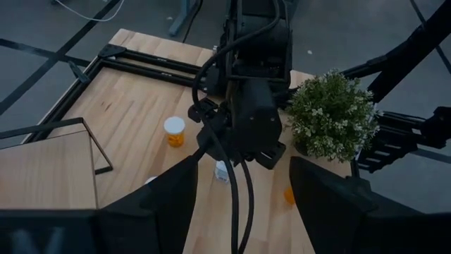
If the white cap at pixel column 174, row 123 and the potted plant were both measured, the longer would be the potted plant.
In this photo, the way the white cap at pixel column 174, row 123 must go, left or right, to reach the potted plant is right.
